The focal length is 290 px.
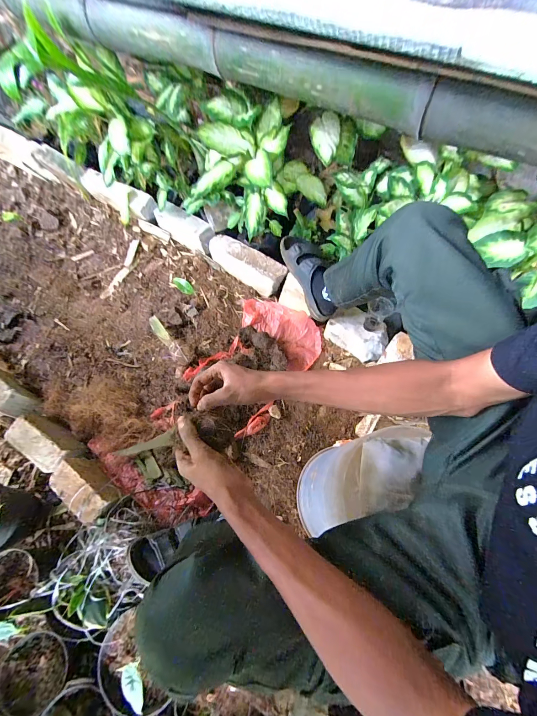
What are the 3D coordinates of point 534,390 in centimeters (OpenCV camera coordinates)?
(26.5, 3.5, 28.9)

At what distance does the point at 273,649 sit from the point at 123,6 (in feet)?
3.09

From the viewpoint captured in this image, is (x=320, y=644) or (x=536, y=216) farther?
(x=536, y=216)

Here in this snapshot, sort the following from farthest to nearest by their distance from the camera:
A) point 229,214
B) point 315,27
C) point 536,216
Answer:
1. point 229,214
2. point 536,216
3. point 315,27

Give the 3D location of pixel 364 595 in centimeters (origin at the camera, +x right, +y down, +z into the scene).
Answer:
(10.0, 25.0, 28.7)

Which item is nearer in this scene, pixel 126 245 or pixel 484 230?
pixel 484 230

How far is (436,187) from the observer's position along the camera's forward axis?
804 mm

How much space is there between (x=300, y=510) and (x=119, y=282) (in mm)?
1098

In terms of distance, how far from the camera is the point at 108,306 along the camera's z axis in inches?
45.77

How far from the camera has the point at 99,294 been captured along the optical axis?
118.9cm

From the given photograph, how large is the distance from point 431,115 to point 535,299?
51.8 cm

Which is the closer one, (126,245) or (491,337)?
(491,337)

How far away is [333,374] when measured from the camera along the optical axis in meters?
0.41

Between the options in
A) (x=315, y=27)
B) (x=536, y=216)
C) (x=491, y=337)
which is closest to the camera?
(x=315, y=27)

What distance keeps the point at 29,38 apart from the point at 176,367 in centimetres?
76.6

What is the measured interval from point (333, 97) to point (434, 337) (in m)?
0.37

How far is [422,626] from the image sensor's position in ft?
0.97

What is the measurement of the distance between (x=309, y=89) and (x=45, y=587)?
103.8 centimetres

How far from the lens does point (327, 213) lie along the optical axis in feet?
3.56

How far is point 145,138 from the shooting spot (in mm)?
963

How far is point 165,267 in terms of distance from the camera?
1194 mm

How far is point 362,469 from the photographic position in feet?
1.55

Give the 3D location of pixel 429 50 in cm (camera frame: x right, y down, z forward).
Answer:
(13.7, -26.1, 26.8)
